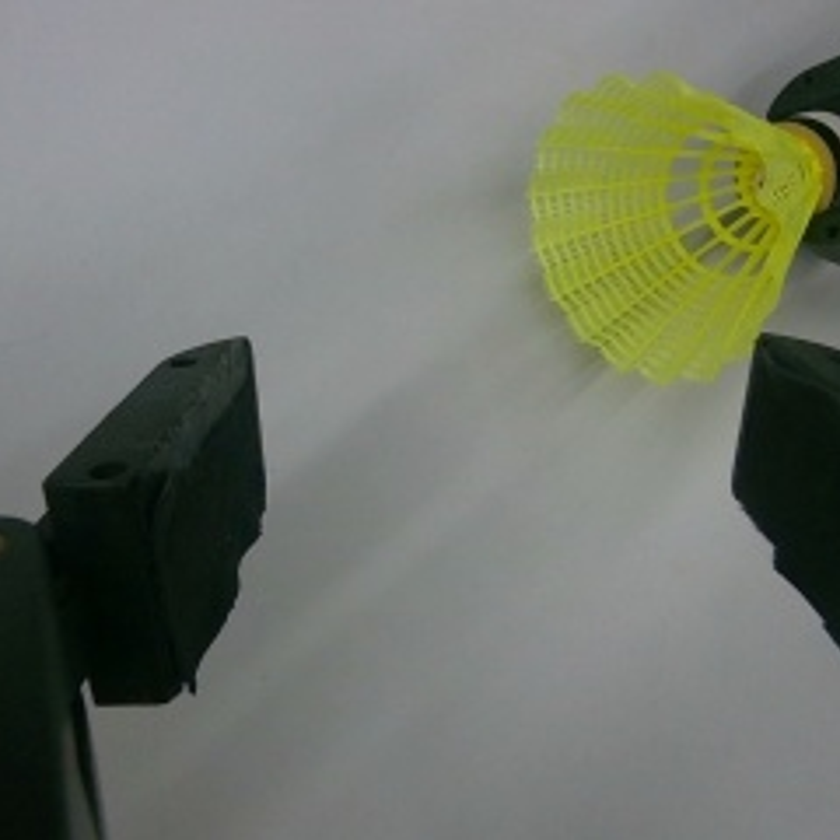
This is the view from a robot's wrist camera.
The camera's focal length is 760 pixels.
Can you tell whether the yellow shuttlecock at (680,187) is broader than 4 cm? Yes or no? yes
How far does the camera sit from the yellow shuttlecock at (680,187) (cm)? approximately 18.4 cm
